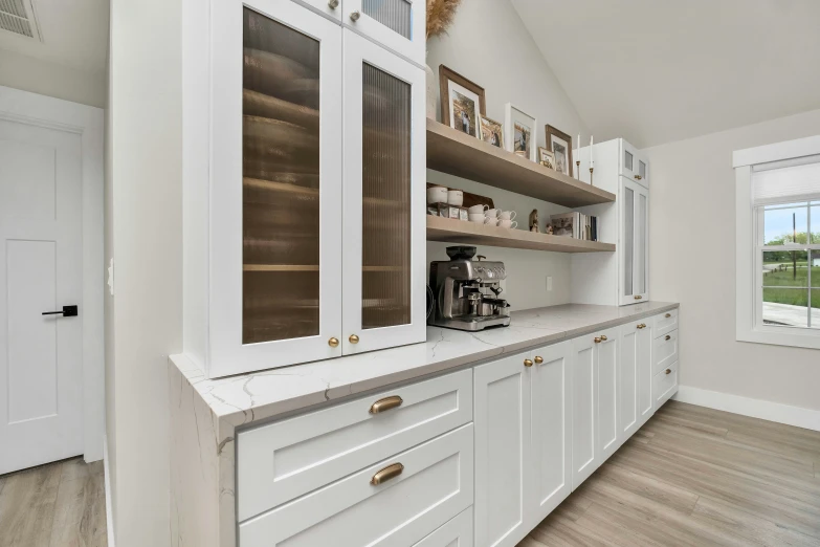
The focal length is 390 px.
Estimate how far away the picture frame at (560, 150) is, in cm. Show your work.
Edges: (546, 124), (572, 176)
Actual size ≈ 43.7 cm
Size in the image = sqrt((572 - 546)^2 + (176 - 124)^2) = 58 px
Distance = focal length * actual size / size in the image = 390 * 43.7 / 58 = 293.8 cm
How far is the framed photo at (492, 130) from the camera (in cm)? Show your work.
Edges: (480, 116), (502, 147)
Actual size ≈ 21.2 cm
Size in the image = sqrt((502 - 480)^2 + (147 - 116)^2) = 38 px
Distance = focal length * actual size / size in the image = 390 * 21.2 / 38 = 217.6 cm
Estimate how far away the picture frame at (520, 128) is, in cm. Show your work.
Edges: (506, 103), (535, 161)
Actual size ≈ 41.0 cm
Size in the image = sqrt((535 - 506)^2 + (161 - 103)^2) = 65 px
Distance = focal length * actual size / size in the image = 390 * 41.0 / 65 = 246.0 cm
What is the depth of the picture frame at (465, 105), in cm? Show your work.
Edges: (440, 64), (479, 138)
Actual size ≈ 43.5 cm
Size in the image = sqrt((479 - 440)^2 + (138 - 64)^2) = 84 px
Distance = focal length * actual size / size in the image = 390 * 43.5 / 84 = 202.0 cm
